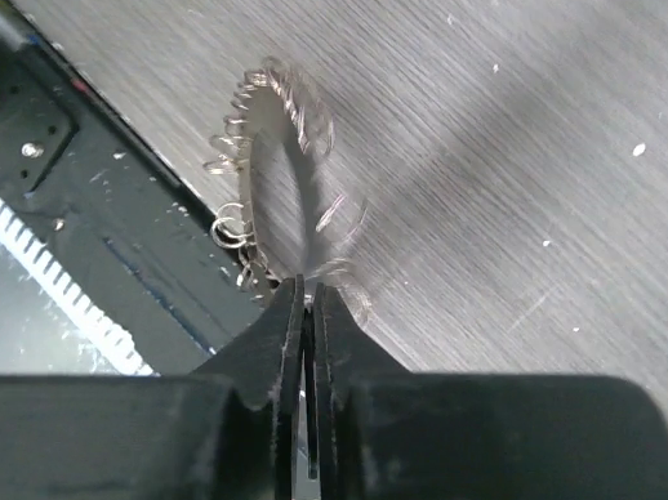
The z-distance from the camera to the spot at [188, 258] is 32.6 cm.
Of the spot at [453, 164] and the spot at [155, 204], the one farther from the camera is the spot at [155, 204].
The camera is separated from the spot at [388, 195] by 28.4 cm.
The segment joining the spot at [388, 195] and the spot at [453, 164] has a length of 3.9 cm.
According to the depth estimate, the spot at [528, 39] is 25.0 cm from the camera.
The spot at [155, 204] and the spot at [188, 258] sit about 4.1 cm from each other.
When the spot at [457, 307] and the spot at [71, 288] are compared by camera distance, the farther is the spot at [71, 288].
